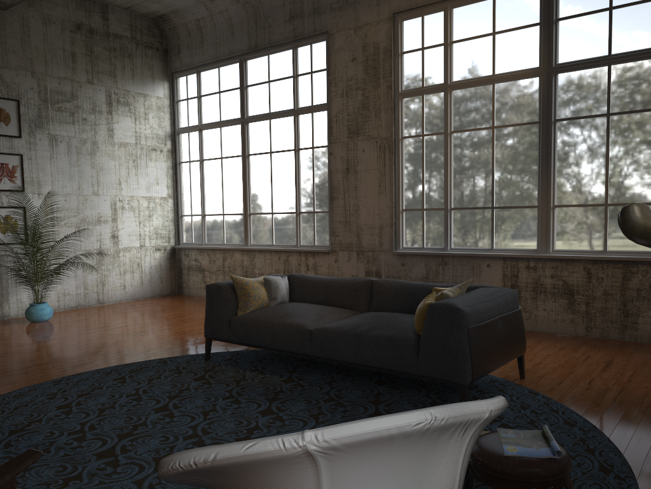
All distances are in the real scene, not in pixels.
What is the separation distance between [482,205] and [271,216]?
3.77 metres

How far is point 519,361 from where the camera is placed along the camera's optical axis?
5.06 m

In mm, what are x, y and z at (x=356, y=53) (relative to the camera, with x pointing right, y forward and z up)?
(469, 8397, 3118)

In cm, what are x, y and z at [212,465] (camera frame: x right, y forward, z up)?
(-26, 131, -47)

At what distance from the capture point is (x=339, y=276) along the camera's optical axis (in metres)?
8.89

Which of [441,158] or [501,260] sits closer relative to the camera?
[501,260]

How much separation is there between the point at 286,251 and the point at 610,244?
16.2ft

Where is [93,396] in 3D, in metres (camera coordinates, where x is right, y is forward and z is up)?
(-1.97, 4.77, -1.13)

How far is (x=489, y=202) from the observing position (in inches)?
292

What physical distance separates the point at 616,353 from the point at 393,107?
14.4ft

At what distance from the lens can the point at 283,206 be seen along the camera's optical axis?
377 inches

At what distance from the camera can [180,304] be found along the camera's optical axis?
9.92 meters

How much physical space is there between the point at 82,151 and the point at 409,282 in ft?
22.2

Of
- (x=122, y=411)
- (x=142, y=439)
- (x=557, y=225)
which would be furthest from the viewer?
(x=557, y=225)

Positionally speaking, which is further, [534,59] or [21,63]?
[21,63]

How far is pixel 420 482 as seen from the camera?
136 cm

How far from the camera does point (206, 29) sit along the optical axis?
33.6 feet

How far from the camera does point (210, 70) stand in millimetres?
10387

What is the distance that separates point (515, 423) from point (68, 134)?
848cm

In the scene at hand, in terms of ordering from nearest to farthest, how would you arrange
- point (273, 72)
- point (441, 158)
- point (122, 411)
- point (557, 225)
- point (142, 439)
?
point (142, 439) < point (122, 411) < point (557, 225) < point (441, 158) < point (273, 72)

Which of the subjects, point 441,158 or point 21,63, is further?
point 21,63

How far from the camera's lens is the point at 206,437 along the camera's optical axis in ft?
12.6

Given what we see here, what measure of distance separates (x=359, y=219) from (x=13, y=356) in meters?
4.92
